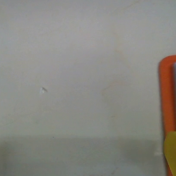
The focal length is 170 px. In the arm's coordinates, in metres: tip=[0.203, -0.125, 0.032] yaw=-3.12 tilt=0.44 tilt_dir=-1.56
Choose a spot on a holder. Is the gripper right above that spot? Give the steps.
Holder: pixel (166, 96)
Where the gripper would land: (79, 129)
Error right in the image ~ 0.058 m
Error up in the image ~ 0.022 m
Image right, in the arm's axes = (cos(yaw), sin(yaw)) = (cos(-3.12), sin(-3.12)) = (-1.000, -0.022)
Image up, in the arm's axes = (-sin(yaw), cos(yaw)) = (0.022, -1.000)
Move = error right * image right + error up * image up = 0.058 * (-1.000, -0.022) + 0.022 * (0.022, -1.000) = (-0.058, -0.023) m
New position = tip + move = (0.203, -0.125) + (-0.058, -0.023) = (0.145, -0.148) m
Distance to move = sqrt((-0.058)**2 + (-0.023)**2) = 0.062 m
Lined up (within 0.02 m)? 0.062 >= 0.02, so no
